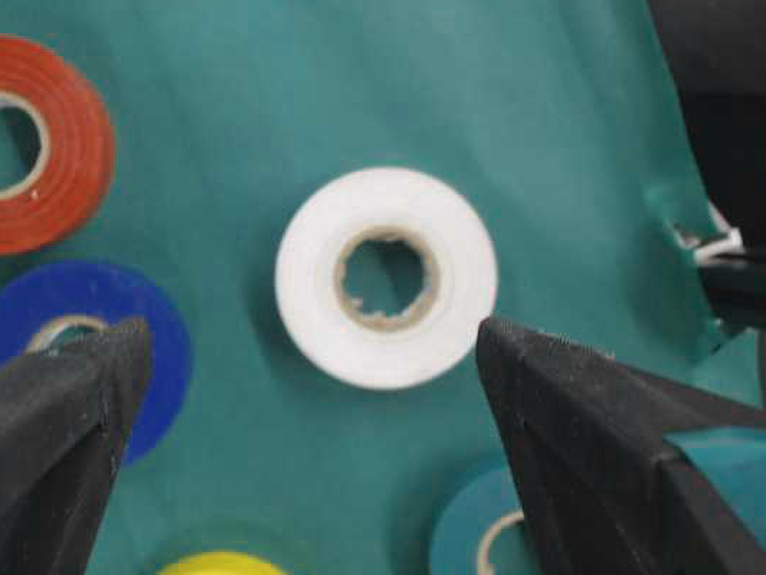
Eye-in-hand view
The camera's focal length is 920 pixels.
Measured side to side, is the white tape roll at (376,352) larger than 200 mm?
no
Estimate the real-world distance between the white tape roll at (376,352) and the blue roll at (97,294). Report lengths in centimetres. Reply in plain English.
The distance of the white tape roll at (376,352) from the blue roll at (97,294) is about 9.9 cm.
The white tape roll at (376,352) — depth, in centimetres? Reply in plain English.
The white tape roll at (376,352) appears at a camera distance of 31.9 cm.
